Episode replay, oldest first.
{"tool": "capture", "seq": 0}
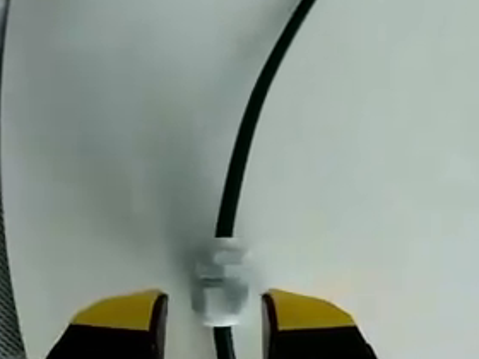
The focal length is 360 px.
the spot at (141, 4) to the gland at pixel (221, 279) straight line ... 160 millimetres
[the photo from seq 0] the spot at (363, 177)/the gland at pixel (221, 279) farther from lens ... The spot at (363, 177)
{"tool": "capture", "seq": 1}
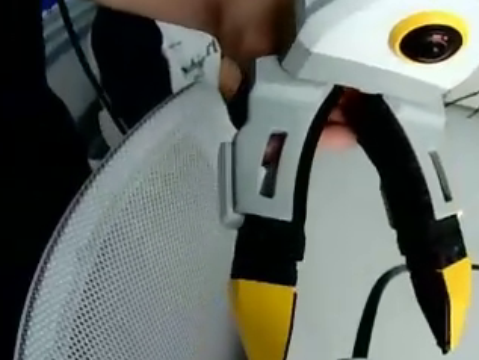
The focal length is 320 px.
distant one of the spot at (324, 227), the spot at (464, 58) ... The spot at (324, 227)
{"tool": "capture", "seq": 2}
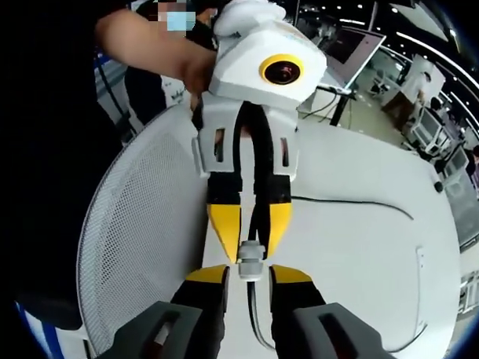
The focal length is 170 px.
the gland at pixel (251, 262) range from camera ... 111 millimetres
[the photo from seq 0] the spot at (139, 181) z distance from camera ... 155 millimetres
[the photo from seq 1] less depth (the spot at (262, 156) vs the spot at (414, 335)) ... The spot at (262, 156)
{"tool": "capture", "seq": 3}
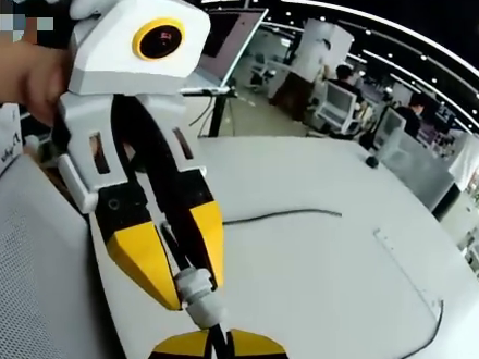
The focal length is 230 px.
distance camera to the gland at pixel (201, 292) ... 105 millimetres
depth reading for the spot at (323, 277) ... 349 millimetres
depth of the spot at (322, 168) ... 683 millimetres
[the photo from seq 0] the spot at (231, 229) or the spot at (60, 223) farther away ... The spot at (60, 223)
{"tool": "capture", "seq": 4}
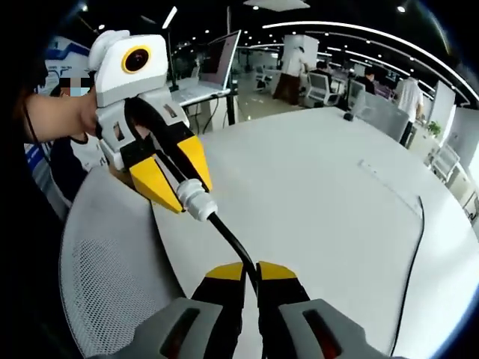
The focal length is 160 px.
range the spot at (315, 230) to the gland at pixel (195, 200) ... 245 millimetres
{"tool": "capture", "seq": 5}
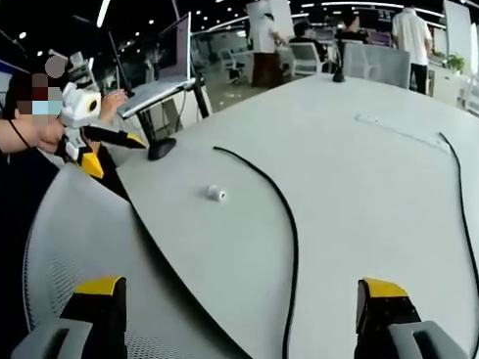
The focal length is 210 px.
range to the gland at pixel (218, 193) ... 357 millimetres
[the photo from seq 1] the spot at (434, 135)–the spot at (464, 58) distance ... 49 millimetres
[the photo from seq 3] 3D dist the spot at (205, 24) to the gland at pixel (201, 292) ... 151 millimetres
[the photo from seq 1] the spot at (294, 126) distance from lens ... 122 millimetres
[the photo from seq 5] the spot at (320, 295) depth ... 191 millimetres
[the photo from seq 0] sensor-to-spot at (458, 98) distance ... 139 millimetres
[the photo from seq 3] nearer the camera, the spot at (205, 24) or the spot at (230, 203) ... The spot at (205, 24)
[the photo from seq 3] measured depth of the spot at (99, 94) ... 115 millimetres
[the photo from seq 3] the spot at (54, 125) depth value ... 108 millimetres
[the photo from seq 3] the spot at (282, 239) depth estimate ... 395 millimetres
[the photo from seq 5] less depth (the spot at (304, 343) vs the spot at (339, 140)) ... The spot at (304, 343)
